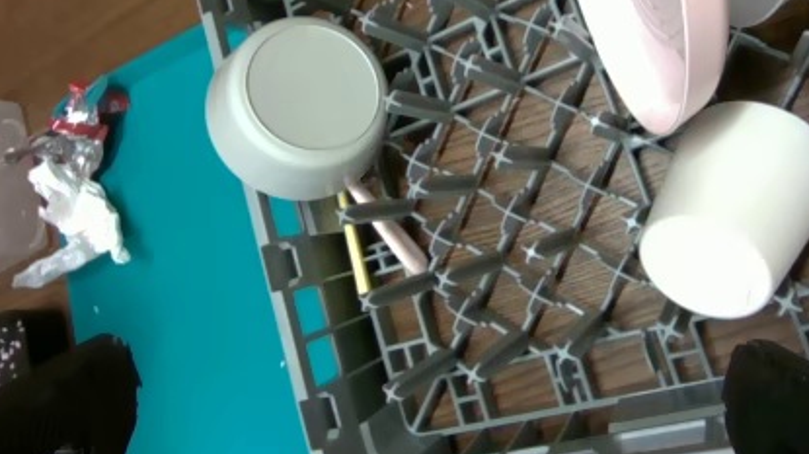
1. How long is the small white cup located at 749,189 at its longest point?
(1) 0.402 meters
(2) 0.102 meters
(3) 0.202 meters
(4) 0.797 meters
(2) 0.102 meters
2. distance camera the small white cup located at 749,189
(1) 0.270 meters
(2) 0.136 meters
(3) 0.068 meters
(1) 0.270 meters
